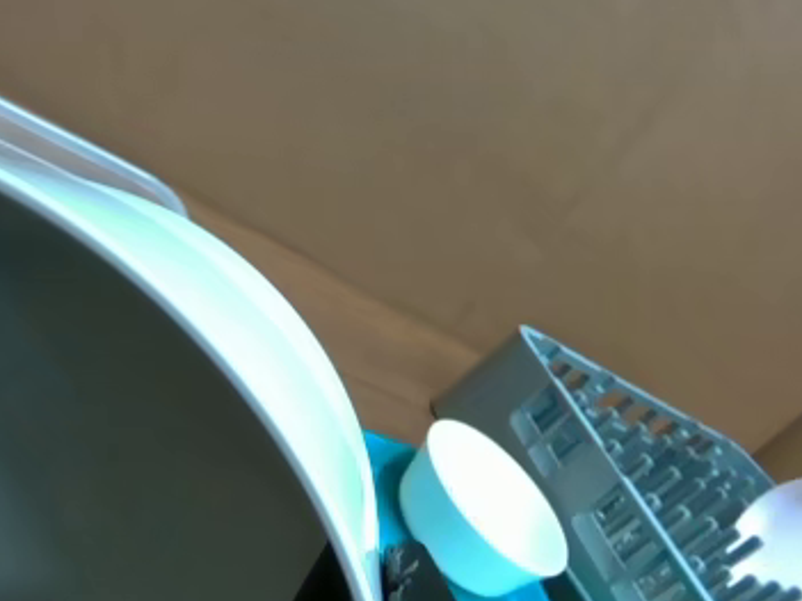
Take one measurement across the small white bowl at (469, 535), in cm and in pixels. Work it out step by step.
Physical size ~ 9.9 cm
Edges: (425, 445), (529, 581)
Size in pixels = sqrt((529 - 425)**2 + (581 - 445)**2) = 171 px
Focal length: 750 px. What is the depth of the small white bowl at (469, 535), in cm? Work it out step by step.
Distance = focal length * physical size / size in pixels = 750 * 9.9 / 171 = 43.4 cm
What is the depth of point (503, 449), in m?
0.577
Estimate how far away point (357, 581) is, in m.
0.070
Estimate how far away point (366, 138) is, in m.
0.645
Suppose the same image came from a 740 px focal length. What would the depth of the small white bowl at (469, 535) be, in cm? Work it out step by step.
Distance = focal length * physical size / size in pixels = 740 * 9.9 / 171 = 42.8 cm
